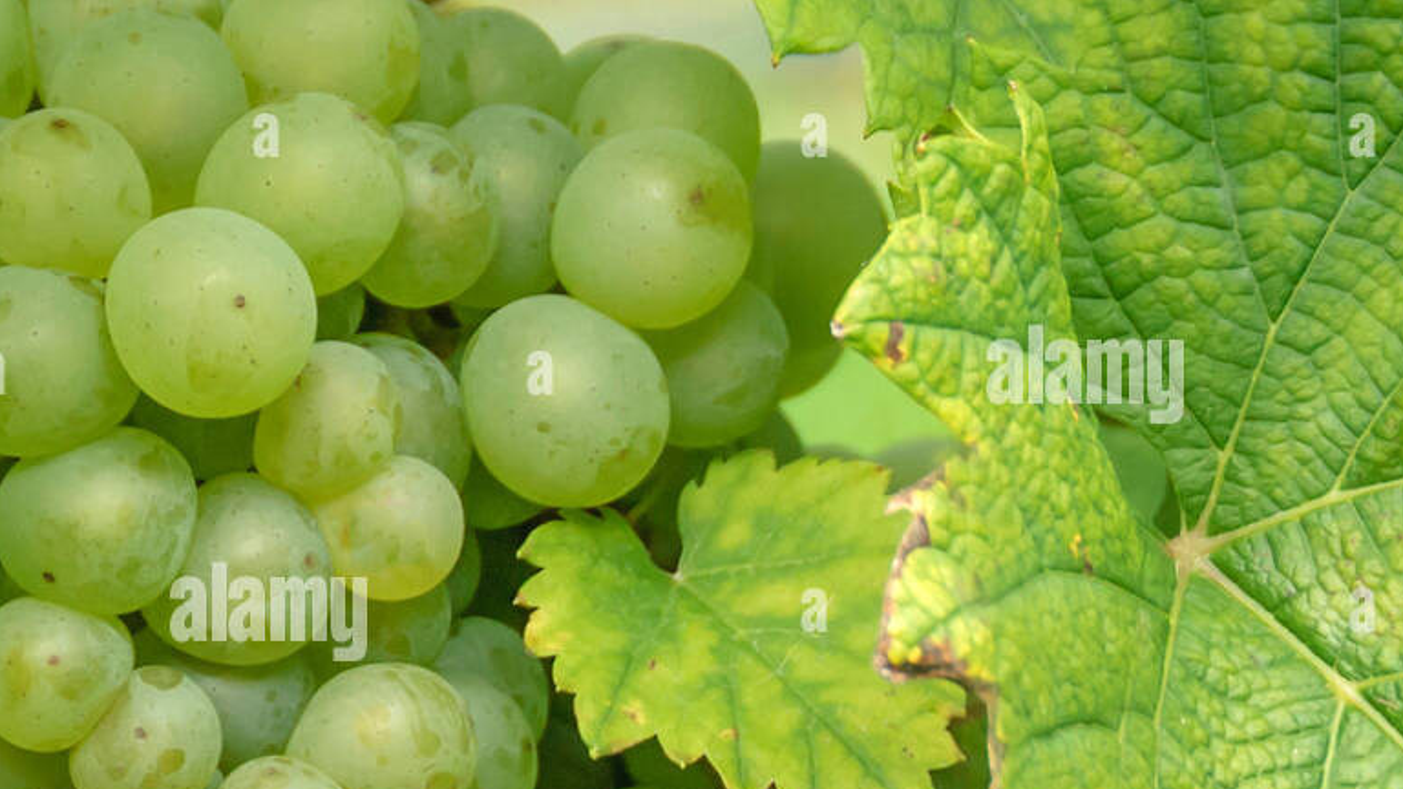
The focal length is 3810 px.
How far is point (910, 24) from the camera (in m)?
0.33
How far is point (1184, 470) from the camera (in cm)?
33.1
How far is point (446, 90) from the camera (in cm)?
34.4
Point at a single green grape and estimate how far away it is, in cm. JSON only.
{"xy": [651, 229], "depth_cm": 32.7}
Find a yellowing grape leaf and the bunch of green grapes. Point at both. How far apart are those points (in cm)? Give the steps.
Yellowing grape leaf: at (748, 640), depth: about 32.8 cm
Bunch of green grapes: at (225, 534), depth: about 31.9 cm
Difference across the image: about 4.6 cm
Depth difference = 32.8 - 31.9 = 0.9 cm
Total distance = sqrt(difference across the image^2 + depth difference^2) = sqrt(4.6^2 + 0.9^2) = 4.7 cm
